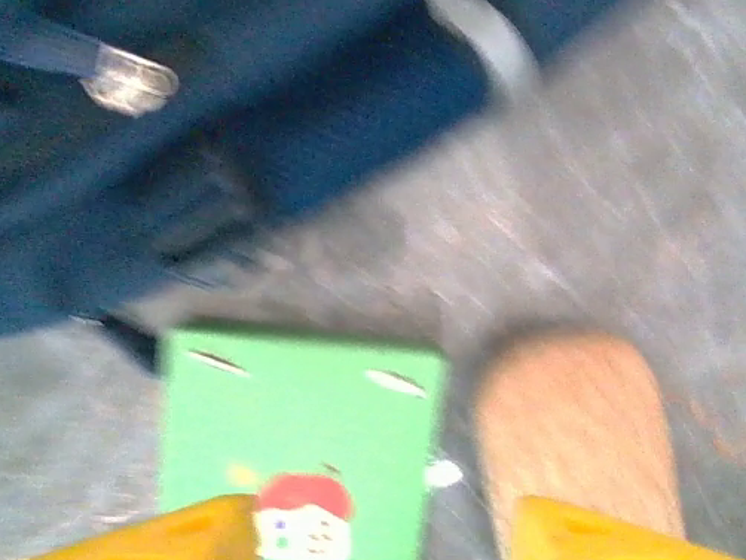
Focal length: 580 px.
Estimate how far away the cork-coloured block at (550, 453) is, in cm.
18.4
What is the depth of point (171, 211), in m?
0.157
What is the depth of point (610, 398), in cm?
17.8
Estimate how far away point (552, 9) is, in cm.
15.4
